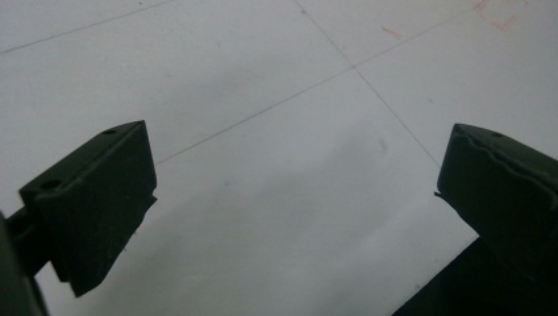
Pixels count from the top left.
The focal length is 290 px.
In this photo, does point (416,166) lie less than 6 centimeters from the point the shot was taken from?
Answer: no
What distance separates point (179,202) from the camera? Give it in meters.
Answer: Maybe 0.124 meters.
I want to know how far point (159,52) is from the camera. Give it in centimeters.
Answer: I'd estimate 15.4 centimeters.
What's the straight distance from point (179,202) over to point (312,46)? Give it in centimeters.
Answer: Roughly 11.5 centimeters in a straight line.
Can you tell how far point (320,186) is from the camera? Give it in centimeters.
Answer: I'd estimate 13.5 centimeters.
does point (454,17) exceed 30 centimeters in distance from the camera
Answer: no
